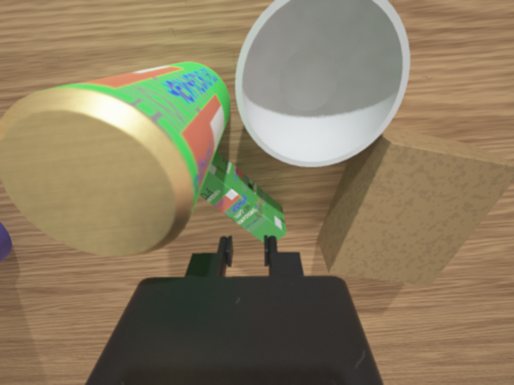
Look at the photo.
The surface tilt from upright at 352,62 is 51 deg.
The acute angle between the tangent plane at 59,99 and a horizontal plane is 45 deg.
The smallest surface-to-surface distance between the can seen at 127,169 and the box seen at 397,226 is 101 millimeters.
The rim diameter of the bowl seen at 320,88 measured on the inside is 90 millimeters.
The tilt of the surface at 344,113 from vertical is 47 deg.
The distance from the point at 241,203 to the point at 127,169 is 120 millimeters.
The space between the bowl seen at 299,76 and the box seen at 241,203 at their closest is 37 millimeters.
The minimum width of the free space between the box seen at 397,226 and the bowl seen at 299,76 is 5 millimeters.
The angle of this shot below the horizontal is 60 deg.
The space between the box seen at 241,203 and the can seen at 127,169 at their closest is 4 millimeters.
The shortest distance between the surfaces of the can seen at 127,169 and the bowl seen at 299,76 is 8 millimeters.
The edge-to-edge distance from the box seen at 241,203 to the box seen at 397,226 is 43 millimeters.
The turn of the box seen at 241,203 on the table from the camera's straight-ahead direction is 45 deg.
